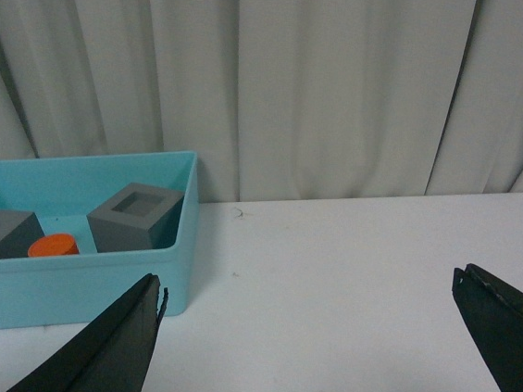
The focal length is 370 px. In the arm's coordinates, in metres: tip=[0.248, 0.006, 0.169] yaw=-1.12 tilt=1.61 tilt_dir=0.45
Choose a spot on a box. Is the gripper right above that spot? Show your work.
Box: pixel (18, 292)
Spot straight below the gripper: below the picture
Gap right in the picture ≈ -0.260 m
Gap up in the picture ≈ 0.201 m
Picture right, in the arm's axes = (cos(yaw), sin(yaw)) = (cos(-1.12), sin(-1.12)) = (0.436, -0.900)
Picture up, in the arm's axes = (-sin(yaw), cos(yaw)) = (0.900, 0.436)
Move = gap right * picture right + gap up * picture up = -0.260 * (0.436, -0.900) + 0.201 * (0.900, 0.436) = (0.068, 0.322) m
Target = tip + move = (0.248, 0.006) + (0.068, 0.322) = (0.316, 0.328) m
Length of the move = sqrt(0.068^2 + 0.322^2) = 0.329 m
Lined up (within 0.02 m)? 0.329 >= 0.02, so no
